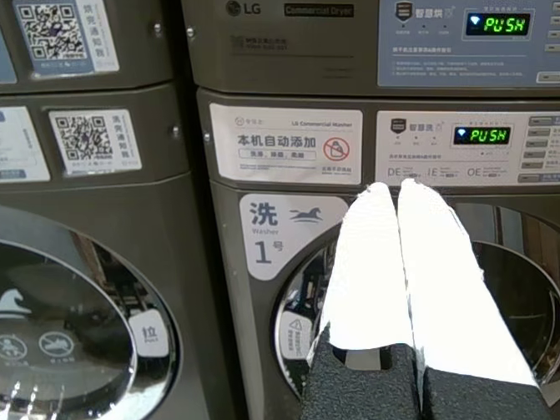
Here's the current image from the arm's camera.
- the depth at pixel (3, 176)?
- 30.2 inches
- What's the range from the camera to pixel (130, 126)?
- 28.6 inches
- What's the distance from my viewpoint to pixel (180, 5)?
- 27.0 inches
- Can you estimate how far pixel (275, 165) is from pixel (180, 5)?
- 8.8 inches
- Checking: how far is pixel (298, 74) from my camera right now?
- 25.2 inches
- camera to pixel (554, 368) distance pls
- 34.2 inches
